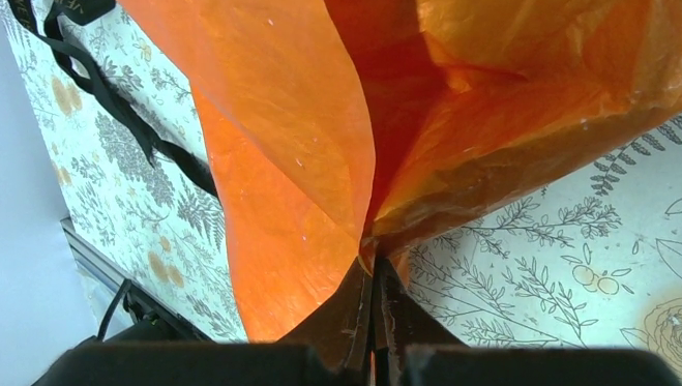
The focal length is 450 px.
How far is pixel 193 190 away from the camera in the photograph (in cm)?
39.8

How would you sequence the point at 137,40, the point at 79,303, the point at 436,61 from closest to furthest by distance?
1. the point at 436,61
2. the point at 137,40
3. the point at 79,303

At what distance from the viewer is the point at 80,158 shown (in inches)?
22.31

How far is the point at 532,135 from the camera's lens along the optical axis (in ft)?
0.449

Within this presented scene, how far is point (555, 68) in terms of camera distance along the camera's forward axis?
0.145 metres

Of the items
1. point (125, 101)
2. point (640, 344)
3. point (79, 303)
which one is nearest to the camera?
point (640, 344)

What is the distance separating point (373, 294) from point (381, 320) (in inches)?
0.60

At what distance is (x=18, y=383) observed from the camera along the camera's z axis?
2.477 ft

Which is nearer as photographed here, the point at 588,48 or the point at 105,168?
the point at 588,48

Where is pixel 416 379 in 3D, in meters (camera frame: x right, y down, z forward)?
(0.005, 0.013, 0.031)

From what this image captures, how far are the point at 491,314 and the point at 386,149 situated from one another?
129 millimetres

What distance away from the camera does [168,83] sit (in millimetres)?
361

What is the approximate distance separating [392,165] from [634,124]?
0.249ft

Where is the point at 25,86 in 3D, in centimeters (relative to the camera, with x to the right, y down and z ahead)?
(-40.1, -13.5, 60.5)

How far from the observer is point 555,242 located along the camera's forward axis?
189 mm

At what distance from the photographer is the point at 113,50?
404 mm

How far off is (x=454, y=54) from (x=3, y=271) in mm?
783

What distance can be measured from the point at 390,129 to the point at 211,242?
0.988 ft

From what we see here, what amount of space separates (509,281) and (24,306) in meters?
0.788

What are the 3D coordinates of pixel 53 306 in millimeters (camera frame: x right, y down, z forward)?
(-472, 188, 765)

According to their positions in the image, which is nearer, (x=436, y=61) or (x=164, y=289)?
(x=436, y=61)

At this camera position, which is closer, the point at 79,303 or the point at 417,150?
the point at 417,150

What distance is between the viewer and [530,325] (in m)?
0.211
